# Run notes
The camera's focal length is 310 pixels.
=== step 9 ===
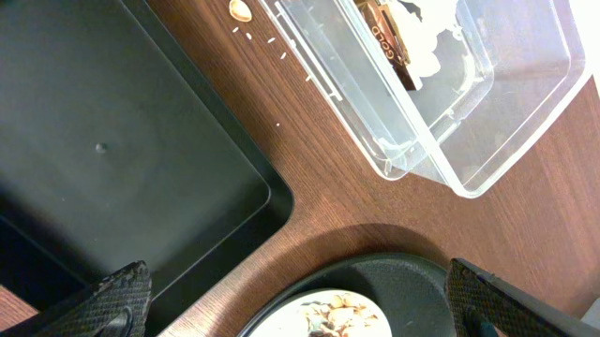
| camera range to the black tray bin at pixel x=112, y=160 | 239 millimetres |
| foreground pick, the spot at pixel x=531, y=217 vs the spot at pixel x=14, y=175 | The spot at pixel x=14, y=175 |
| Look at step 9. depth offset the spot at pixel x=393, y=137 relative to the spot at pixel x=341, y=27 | 72 millimetres |
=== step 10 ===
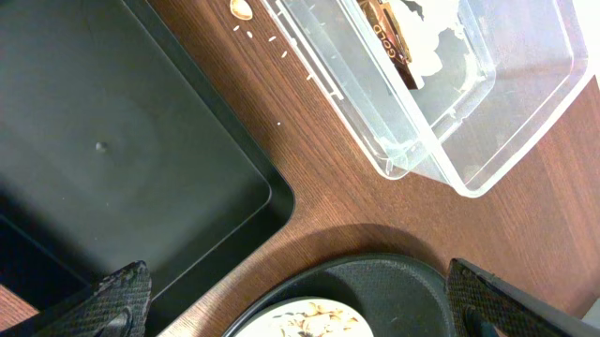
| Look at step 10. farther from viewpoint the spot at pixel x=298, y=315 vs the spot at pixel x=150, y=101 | The spot at pixel x=298, y=315 |
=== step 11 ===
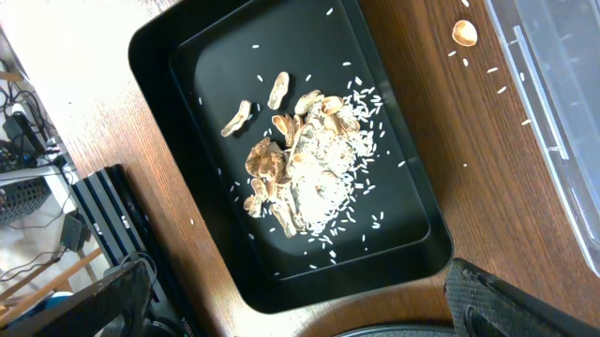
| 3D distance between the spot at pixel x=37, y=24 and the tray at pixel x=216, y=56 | 206 millimetres |
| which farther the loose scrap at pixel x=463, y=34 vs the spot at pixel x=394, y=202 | The spot at pixel x=394, y=202 |
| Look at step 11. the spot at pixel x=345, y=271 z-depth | 282 millimetres |
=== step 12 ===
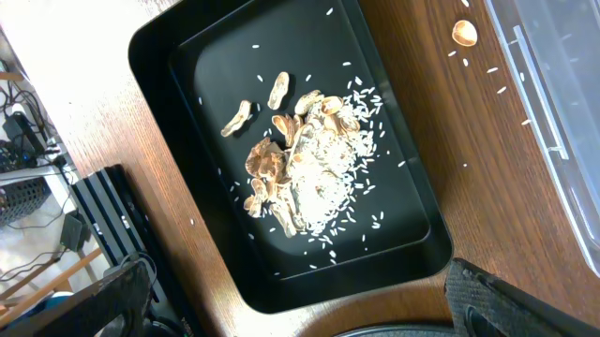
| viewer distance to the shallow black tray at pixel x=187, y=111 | 290 millimetres |
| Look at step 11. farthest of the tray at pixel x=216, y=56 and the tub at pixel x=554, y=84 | The tray |
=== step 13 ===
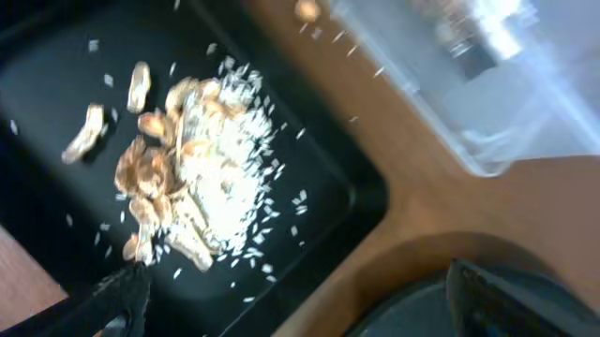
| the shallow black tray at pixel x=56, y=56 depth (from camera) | 205 millimetres |
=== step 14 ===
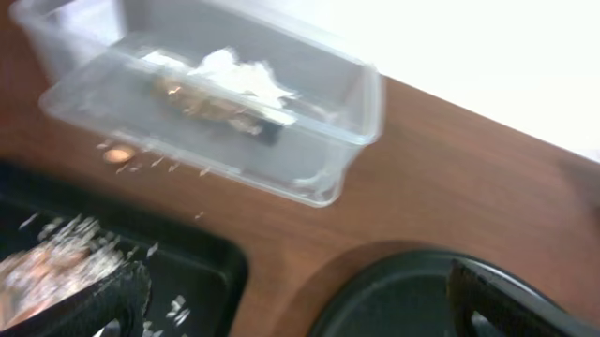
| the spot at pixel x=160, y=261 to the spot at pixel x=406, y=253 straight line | 234 millimetres |
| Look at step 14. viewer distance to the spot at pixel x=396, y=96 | 546 millimetres |
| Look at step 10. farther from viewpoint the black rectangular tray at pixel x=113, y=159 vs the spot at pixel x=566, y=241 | The spot at pixel x=566, y=241 |
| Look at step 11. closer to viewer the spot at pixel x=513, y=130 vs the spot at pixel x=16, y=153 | The spot at pixel x=513, y=130 |
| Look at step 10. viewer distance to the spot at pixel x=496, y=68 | 341 millimetres |
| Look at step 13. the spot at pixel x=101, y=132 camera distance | 206 millimetres |
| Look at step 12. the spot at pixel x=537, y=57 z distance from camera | 217 millimetres |
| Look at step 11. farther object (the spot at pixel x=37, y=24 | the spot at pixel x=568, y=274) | The spot at pixel x=37, y=24 |
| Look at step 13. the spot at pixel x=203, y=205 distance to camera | 212 millimetres |
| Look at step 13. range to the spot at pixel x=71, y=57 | 207 millimetres |
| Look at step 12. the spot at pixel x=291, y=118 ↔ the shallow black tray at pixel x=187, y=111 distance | 103 millimetres |
